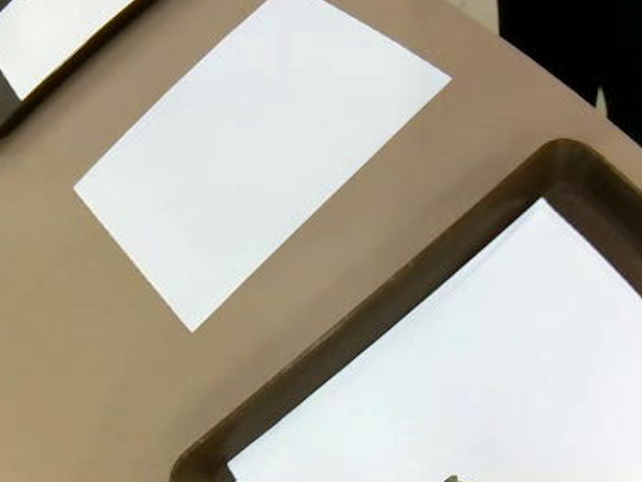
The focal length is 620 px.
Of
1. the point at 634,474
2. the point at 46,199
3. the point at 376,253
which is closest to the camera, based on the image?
the point at 634,474

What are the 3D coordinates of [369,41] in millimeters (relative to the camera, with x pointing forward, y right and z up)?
(534, 45, 178)

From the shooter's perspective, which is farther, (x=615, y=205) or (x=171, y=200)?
(x=171, y=200)

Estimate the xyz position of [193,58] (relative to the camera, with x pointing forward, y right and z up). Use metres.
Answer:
(0.583, -0.122, 0.181)

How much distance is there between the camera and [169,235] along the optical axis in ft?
1.68

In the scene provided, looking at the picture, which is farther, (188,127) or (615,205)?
(188,127)

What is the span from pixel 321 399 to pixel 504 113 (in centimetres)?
26.3

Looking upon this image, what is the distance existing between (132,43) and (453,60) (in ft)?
1.10

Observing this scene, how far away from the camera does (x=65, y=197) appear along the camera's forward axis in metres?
0.56

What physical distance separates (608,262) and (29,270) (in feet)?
1.63

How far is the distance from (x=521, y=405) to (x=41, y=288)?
42.2 centimetres

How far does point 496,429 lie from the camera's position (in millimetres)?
381

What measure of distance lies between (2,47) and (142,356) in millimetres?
479

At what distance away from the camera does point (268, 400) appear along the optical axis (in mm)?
410

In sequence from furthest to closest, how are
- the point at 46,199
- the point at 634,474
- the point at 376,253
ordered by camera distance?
the point at 46,199, the point at 376,253, the point at 634,474

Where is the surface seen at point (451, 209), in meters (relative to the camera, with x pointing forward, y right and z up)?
(0.454, 0.097, 0.024)

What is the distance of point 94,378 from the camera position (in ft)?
1.57

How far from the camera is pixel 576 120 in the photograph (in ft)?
1.49

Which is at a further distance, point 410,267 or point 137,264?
point 137,264

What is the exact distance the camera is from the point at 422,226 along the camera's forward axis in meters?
0.45

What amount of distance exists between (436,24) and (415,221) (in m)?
0.19

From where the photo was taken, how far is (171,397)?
17.87 inches

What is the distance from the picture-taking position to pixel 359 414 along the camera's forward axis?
0.41 metres
